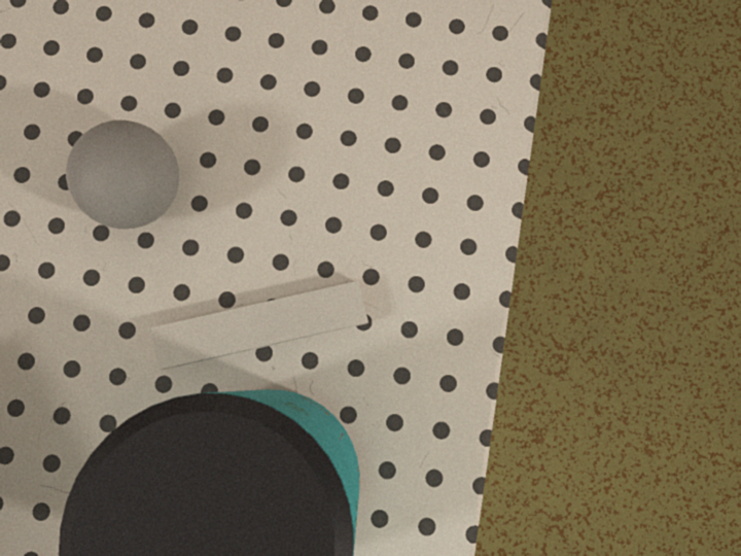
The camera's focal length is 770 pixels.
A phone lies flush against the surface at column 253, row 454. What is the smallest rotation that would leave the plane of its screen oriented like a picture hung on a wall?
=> 90°.
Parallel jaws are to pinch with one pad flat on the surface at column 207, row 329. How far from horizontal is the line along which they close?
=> 90°.
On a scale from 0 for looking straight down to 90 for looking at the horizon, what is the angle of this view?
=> 8°.
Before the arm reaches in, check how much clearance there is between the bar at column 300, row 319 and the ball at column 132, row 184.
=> 38 mm.
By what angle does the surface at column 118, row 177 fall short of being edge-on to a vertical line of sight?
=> 68°.
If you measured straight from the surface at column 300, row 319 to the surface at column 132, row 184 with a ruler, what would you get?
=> 77 mm.
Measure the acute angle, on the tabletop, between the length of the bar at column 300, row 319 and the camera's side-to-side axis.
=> 13°.
